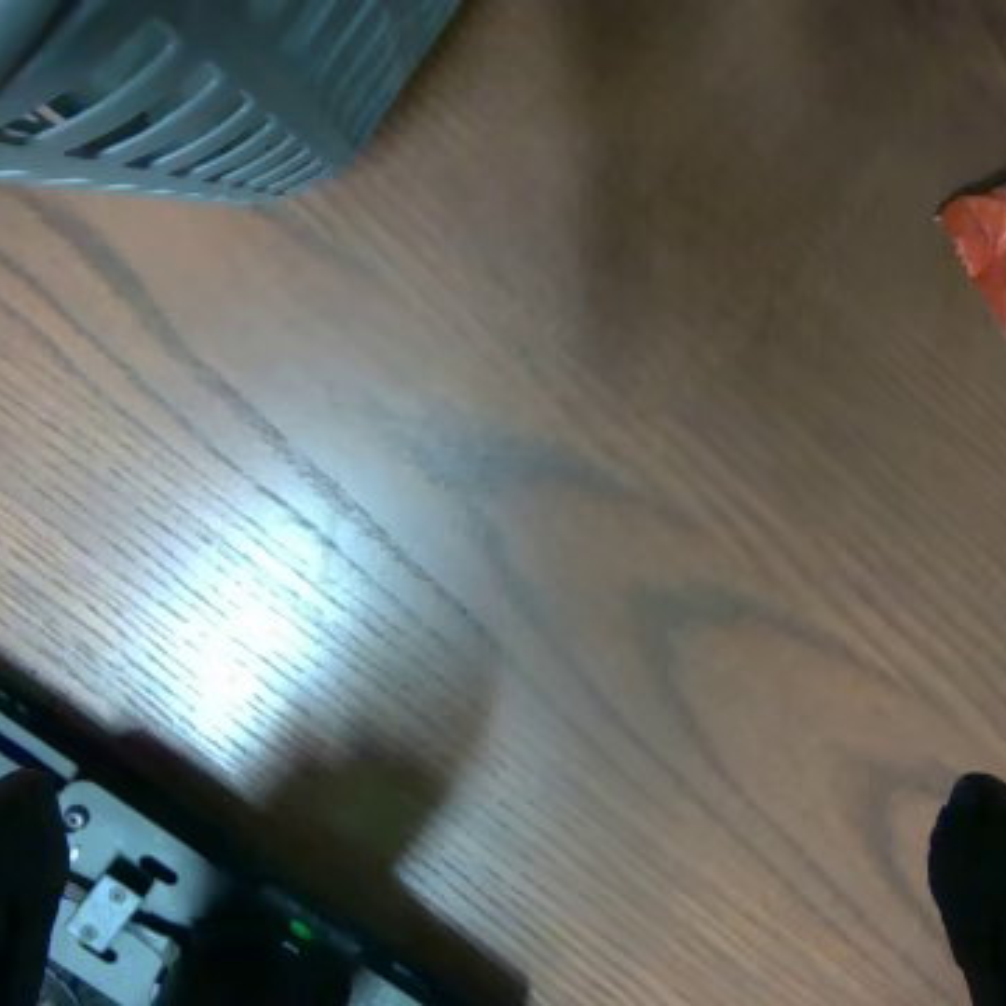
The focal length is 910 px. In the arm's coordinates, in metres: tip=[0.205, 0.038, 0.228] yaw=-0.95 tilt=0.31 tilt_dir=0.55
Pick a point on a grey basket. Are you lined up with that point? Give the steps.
Grey basket: at (199, 99)
Going straight down, the gripper lands at: (480, 501)
Error right in the image: about -0.046 m
Error up in the image: about 0.091 m
Image right, in the arm's axes = (cos(yaw), sin(yaw)) = (cos(-0.95), sin(-0.95)) = (0.582, -0.813)
Image up, in the arm's axes = (-sin(yaw), cos(yaw)) = (0.813, 0.582)
Move = error right * image right + error up * image up = -0.046 * (0.582, -0.813) + 0.091 * (0.813, 0.582) = (0.047, 0.090) m
Goal = tip + move = (0.205, 0.038) + (0.047, 0.090) = (0.252, 0.128) m
Length of the move = sqrt(0.047^2 + 0.090^2) = 0.102 m
Lined up (within 0.02 m)? 0.102 >= 0.02, so no
